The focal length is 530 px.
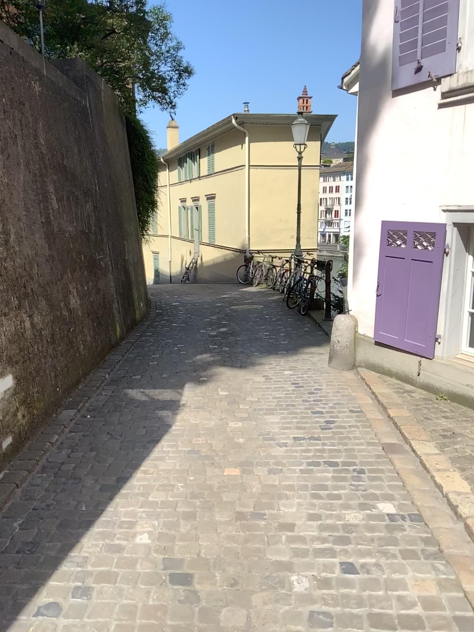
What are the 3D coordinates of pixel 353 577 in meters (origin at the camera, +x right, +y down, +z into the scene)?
(0.48, 1.09, 2.17)

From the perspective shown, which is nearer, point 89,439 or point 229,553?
point 229,553

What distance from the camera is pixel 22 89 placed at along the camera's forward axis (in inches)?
172

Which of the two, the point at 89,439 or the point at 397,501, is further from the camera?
the point at 89,439

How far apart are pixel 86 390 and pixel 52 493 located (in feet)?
6.26

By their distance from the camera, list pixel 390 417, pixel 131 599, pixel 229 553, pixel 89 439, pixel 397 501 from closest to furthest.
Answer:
pixel 131 599 → pixel 229 553 → pixel 397 501 → pixel 89 439 → pixel 390 417

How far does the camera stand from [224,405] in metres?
4.44

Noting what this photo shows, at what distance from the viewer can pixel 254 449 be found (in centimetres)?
350

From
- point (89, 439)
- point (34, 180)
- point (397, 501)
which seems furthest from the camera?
point (34, 180)

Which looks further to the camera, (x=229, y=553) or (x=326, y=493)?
(x=326, y=493)

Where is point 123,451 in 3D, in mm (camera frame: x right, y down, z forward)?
(-755, 908, 3467)

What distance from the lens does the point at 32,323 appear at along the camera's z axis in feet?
12.5

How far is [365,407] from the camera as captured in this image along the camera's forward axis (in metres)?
4.28

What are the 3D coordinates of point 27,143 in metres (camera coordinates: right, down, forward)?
(-1.72, -1.39, 4.28)

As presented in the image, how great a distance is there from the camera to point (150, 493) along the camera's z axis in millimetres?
2893

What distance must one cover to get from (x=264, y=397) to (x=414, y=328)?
146 cm

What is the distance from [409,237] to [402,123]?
102 cm

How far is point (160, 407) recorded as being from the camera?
14.3 ft

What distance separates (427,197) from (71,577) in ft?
12.4

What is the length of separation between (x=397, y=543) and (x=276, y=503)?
0.64 metres

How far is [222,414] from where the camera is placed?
419 cm

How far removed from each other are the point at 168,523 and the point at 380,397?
2474 millimetres

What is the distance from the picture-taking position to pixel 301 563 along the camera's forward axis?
227cm
